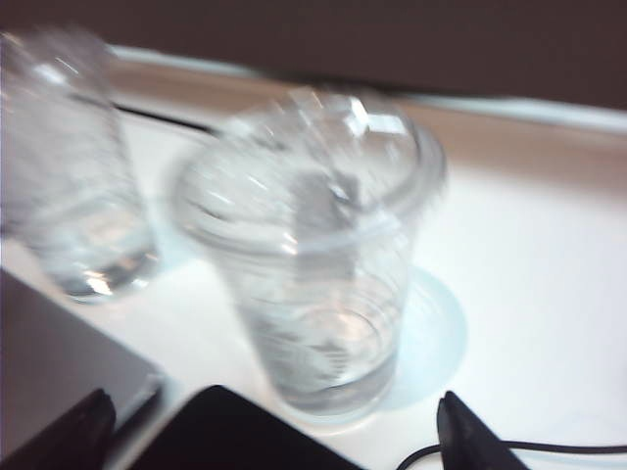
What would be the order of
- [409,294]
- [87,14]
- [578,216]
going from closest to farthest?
[409,294]
[578,216]
[87,14]

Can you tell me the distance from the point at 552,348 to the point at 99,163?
247 millimetres

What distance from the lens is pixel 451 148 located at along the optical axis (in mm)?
374

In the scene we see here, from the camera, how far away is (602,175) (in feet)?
1.058

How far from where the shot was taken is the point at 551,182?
322mm

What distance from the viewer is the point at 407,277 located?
263 mm

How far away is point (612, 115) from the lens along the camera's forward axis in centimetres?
37.3

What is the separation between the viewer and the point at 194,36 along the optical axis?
0.548 m

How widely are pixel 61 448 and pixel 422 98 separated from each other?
436 mm

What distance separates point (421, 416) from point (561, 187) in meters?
0.208

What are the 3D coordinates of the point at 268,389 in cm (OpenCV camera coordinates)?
(-2.4, 7.5, 21.5)

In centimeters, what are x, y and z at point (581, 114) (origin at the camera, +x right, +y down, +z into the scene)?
(22.2, -10.1, 37.9)

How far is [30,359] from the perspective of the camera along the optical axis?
0.221 m

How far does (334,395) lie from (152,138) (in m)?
0.345

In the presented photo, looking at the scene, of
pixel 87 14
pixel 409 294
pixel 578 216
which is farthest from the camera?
pixel 87 14

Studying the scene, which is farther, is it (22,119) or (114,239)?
(114,239)

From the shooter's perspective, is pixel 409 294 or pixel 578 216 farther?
pixel 578 216

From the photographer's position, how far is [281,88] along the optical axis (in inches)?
20.21

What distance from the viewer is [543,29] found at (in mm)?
343

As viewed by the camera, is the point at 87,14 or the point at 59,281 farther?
the point at 87,14

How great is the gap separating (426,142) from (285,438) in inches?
10.80

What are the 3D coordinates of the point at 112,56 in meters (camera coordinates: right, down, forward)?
(-0.301, -0.258, 0.651)

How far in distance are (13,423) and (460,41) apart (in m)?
0.400
